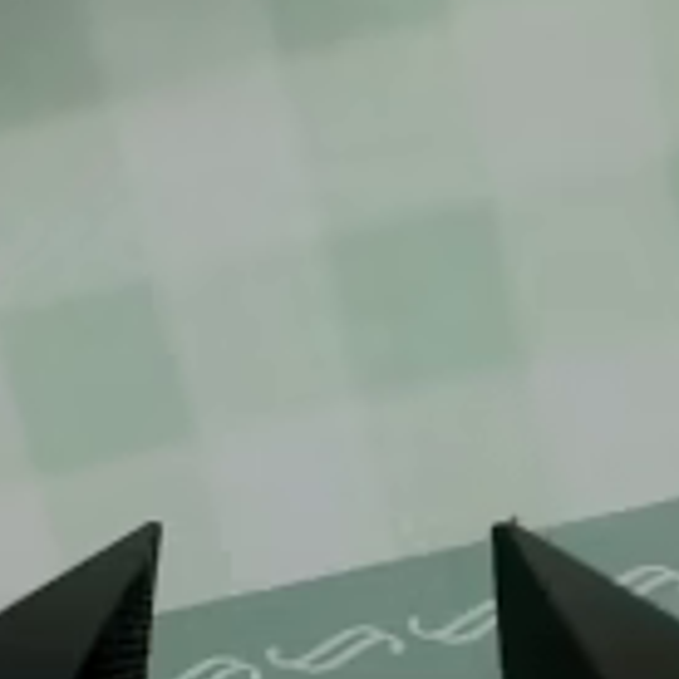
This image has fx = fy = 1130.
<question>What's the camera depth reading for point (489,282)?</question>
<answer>Point (489,282) sits about 11in away.</answer>
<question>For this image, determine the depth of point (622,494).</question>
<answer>Approximately 11in.</answer>
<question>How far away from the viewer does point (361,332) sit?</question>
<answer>Somewhere near 11in.</answer>
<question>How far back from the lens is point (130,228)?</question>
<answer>10in.</answer>
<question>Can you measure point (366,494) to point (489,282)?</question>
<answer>I get 2in.</answer>
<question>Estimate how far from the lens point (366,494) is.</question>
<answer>11in, roughly.</answer>
